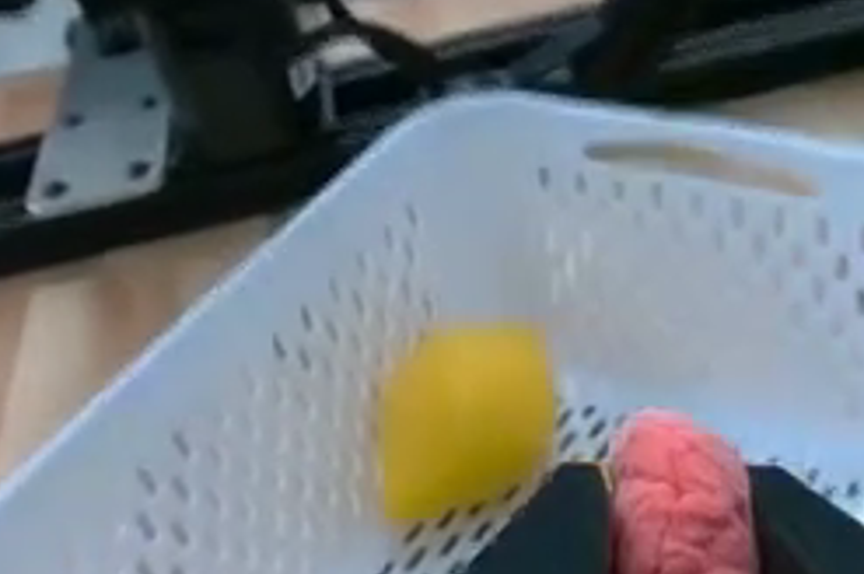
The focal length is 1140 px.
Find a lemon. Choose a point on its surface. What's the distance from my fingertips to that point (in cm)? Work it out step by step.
Where the fingertips would meet: at (667, 517), depth ≈ 11.0 cm
Lemon: at (470, 400), depth ≈ 28.2 cm
Ahead = object depth − fingertip depth = 28.2 − 11.0 = 17.2 cm
Right of the fingertips ≈ -3.3 cm
Down from the fingertips ≈ 0.1 cm
Distance = √(ahead² + right² + down²) = √(17.2² + (-3.3)² + 0.1²) = 17.5 cm
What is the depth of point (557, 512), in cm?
9.3
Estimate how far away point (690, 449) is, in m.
0.104
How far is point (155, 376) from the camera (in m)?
0.233
